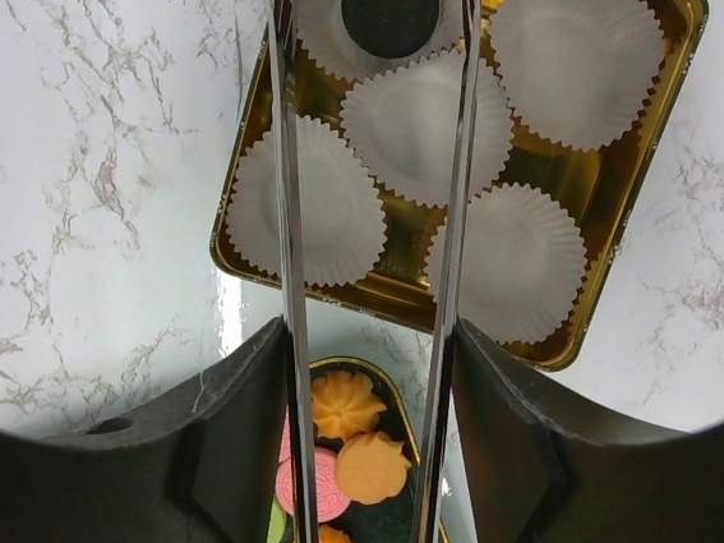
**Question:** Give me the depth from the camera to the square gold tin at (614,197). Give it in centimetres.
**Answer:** Approx. 21.7cm.

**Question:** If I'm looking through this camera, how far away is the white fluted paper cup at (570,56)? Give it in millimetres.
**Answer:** Approx. 222mm.

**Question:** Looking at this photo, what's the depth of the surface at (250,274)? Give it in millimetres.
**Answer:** Approx. 231mm.

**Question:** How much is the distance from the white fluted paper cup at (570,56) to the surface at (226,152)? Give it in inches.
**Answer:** Approx. 6.9in.

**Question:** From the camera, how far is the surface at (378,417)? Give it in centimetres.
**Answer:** Approx. 27.3cm.

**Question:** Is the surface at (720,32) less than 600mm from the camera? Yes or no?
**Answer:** Yes.

